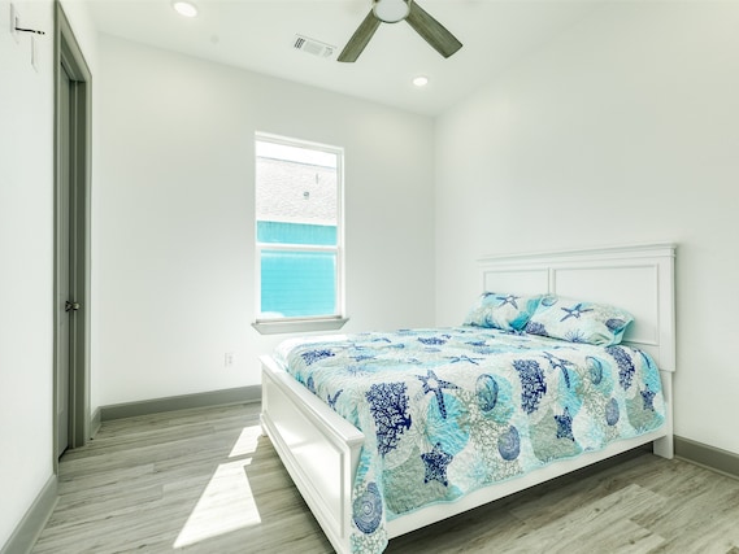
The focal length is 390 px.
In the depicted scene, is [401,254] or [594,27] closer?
[594,27]

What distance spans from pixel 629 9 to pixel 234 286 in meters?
3.52

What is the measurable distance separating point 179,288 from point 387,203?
84.2 inches

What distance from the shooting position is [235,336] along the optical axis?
338 cm

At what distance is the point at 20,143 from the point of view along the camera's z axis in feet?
5.10

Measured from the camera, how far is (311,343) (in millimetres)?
2385

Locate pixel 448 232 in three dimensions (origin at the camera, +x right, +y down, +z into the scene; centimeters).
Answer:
(87, -48, 416)

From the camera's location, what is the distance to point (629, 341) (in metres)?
2.37

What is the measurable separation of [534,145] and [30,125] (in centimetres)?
318

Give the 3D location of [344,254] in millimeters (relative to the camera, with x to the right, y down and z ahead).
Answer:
(-241, -219, 3852)

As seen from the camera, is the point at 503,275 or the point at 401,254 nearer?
the point at 503,275

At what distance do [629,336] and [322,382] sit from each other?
6.47 ft

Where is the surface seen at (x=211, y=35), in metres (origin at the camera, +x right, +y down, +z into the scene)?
(-1.20, -1.84, 2.99)

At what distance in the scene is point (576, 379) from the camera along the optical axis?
185cm

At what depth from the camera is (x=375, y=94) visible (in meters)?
3.84

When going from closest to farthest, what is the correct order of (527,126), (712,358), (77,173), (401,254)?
(712,358) → (77,173) → (527,126) → (401,254)

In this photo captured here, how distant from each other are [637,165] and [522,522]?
7.25ft

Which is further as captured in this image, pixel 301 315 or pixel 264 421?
pixel 301 315

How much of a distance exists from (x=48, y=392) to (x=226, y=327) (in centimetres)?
153

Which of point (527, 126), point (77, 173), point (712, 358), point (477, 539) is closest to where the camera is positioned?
point (477, 539)

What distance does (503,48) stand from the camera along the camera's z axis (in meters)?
3.09

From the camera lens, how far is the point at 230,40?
9.99 feet

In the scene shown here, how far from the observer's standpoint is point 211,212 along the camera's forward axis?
331 centimetres
